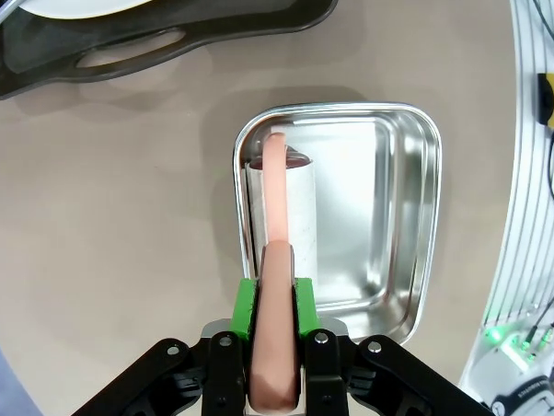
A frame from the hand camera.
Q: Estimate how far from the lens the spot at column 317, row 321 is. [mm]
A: The camera sees the spot at column 317, row 321 at a depth of 116 millimetres.
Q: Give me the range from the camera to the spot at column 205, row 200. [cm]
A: The distance between the lens and the spot at column 205, row 200 is 25.1 centimetres.
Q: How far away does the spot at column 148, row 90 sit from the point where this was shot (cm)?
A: From the lens, the spot at column 148, row 90 is about 22.1 centimetres away.
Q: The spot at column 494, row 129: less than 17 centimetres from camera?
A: No.
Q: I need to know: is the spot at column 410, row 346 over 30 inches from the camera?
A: No.
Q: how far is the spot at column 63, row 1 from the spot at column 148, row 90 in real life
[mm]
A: As the crow flies, the spot at column 148, row 90 to the spot at column 63, row 1 is 98 millimetres.
